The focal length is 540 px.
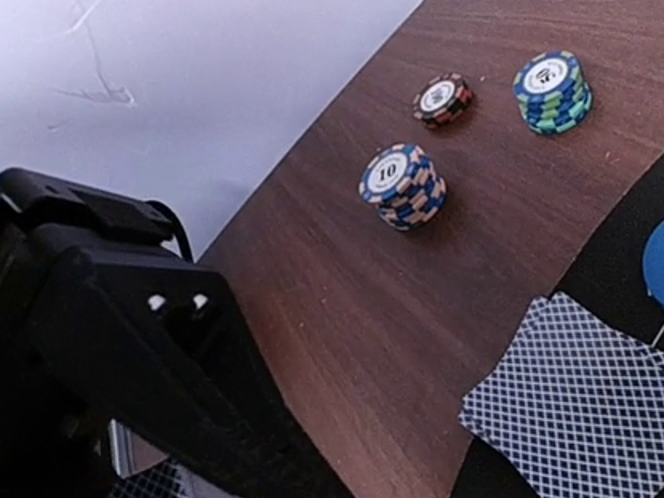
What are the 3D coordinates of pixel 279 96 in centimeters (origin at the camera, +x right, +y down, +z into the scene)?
(-4.9, -14.6, 50.7)

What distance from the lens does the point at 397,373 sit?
255 millimetres

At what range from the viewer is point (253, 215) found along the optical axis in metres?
0.447

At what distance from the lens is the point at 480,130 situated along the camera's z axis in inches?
12.13

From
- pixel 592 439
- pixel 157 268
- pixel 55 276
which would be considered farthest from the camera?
pixel 592 439

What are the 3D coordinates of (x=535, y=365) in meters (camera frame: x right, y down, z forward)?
(0.081, 0.045, 0.202)

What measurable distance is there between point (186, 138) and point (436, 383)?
354mm

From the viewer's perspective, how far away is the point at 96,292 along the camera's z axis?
9.0 cm

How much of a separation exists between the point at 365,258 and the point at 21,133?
33.7cm

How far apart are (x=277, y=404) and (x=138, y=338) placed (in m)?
0.043

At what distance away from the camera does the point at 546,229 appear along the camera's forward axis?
23.8 cm

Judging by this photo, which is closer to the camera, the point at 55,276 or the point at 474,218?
the point at 55,276

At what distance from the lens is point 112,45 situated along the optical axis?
0.428 meters

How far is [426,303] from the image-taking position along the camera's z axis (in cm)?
26.7

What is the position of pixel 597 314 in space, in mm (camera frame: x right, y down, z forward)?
(105, 24, 196)

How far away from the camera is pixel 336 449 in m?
0.254

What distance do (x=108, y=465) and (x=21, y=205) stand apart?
3.48 inches

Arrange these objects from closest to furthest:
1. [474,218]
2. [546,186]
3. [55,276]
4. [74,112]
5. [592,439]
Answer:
[55,276] < [592,439] < [546,186] < [474,218] < [74,112]

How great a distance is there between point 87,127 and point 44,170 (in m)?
0.058

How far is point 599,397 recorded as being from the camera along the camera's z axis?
0.577ft

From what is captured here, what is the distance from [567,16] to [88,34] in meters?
0.378

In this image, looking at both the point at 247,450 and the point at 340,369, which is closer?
the point at 247,450

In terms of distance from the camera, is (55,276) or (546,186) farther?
(546,186)
